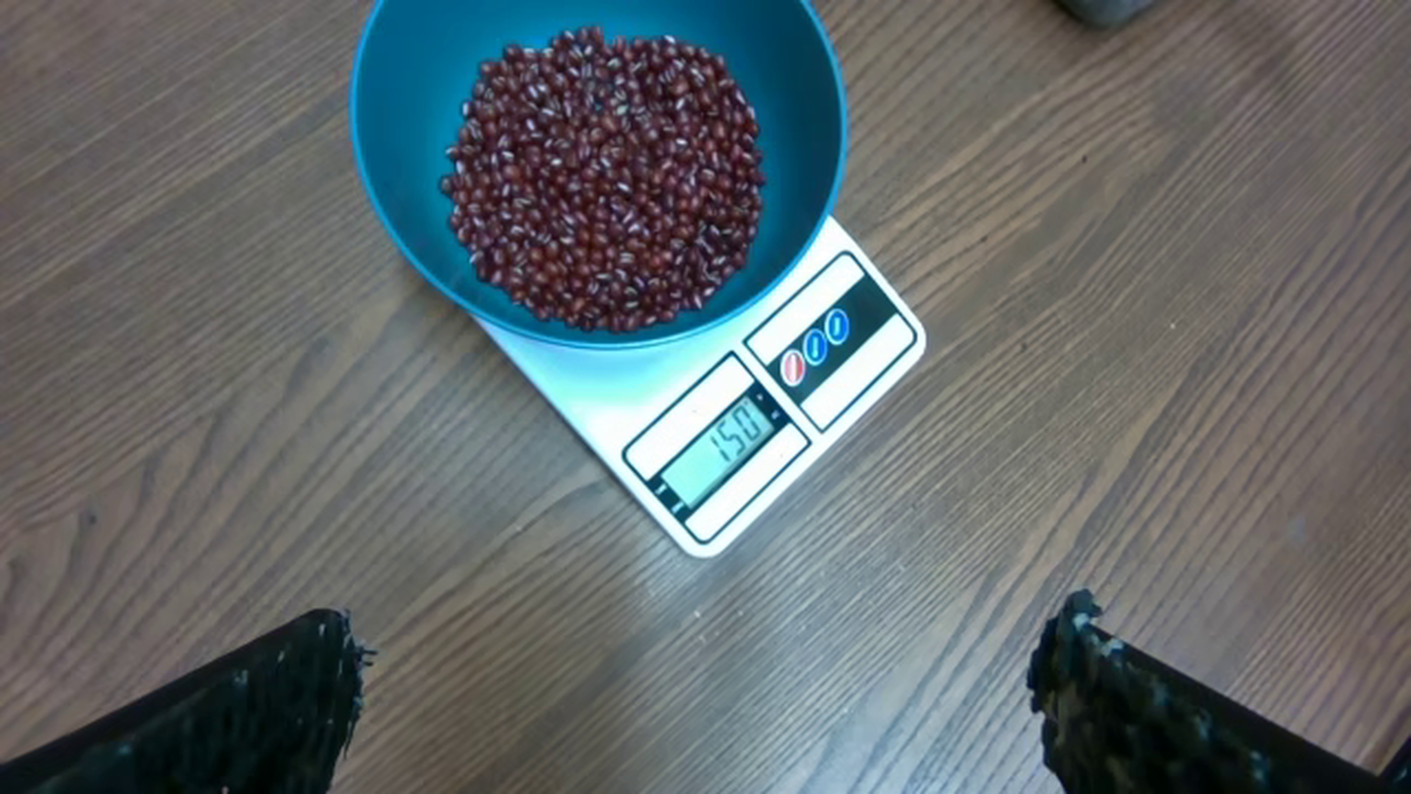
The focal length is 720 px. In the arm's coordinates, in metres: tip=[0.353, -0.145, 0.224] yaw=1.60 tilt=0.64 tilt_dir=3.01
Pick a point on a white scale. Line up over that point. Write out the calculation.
White scale: pixel (713, 411)
Where the gripper would land: (645, 562)
Gap right in the picture ~ 0.028 m
Gap up in the picture ~ 0.066 m
Picture right, in the arm's axes = (cos(yaw), sin(yaw)) = (cos(1.60), sin(1.60)) = (-0.029, 1.000)
Picture up, in the arm's axes = (-sin(yaw), cos(yaw)) = (-1.000, -0.029)
Move = gap right * picture right + gap up * picture up = 0.028 * (-0.029, 1.000) + 0.066 * (-1.000, -0.029) = (-0.067, 0.026) m
Goal = tip + move = (0.353, -0.145) + (-0.067, 0.026) = (0.286, -0.119) m
Distance to move = sqrt((-0.067)**2 + 0.026**2) = 0.072 m
Lined up already (within 0.02 m)? 0.072 >= 0.02, so no
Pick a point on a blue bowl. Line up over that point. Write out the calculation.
Blue bowl: pixel (428, 36)
Where the gripper would land: (645, 562)
Gap right in the picture ~ -0.086 m
Gap up in the picture ~ 0.193 m
Picture right, in the arm's axes = (cos(yaw), sin(yaw)) = (cos(1.60), sin(1.60)) = (-0.029, 1.000)
Picture up, in the arm's axes = (-sin(yaw), cos(yaw)) = (-1.000, -0.029)
Move = gap right * picture right + gap up * picture up = -0.086 * (-0.029, 1.000) + 0.193 * (-1.000, -0.029) = (-0.191, -0.092) m
Goal = tip + move = (0.353, -0.145) + (-0.191, -0.092) = (0.162, -0.237) m
Distance to move = sqrt((-0.191)**2 + (-0.092)**2) = 0.212 m
Lined up already (within 0.02 m)? 0.212 >= 0.02, so no
